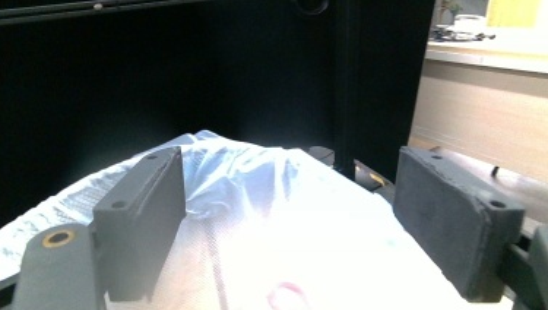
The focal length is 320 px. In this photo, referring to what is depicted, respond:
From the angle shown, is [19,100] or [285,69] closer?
[19,100]

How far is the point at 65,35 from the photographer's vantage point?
994 millimetres

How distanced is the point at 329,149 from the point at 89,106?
4.178 feet

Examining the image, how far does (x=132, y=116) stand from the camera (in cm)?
119.6

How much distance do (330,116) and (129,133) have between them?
1.04 meters

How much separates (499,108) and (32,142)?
186.4 cm

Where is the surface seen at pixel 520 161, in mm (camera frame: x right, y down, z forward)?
(1079, 28, 1426)

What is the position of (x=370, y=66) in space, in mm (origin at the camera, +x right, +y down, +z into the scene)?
(435, -401, 1441)

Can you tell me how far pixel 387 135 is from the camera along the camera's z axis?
1.50m

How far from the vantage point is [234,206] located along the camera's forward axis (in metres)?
0.30

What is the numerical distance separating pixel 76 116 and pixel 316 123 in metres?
1.13

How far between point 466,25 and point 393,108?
0.64 m

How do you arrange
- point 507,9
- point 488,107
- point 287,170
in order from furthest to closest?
point 507,9
point 488,107
point 287,170

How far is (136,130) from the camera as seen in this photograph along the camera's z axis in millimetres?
1226

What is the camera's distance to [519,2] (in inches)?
120.23

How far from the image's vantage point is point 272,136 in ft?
5.30

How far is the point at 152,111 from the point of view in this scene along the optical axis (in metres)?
1.23

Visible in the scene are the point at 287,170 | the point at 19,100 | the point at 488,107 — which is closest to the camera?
the point at 287,170

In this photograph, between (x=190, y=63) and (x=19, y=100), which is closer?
(x=19, y=100)

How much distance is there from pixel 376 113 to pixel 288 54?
495 mm

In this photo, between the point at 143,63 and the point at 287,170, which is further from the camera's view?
the point at 143,63

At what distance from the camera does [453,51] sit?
1.49 meters

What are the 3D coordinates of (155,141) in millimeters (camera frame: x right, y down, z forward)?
(-487, -57, 1284)
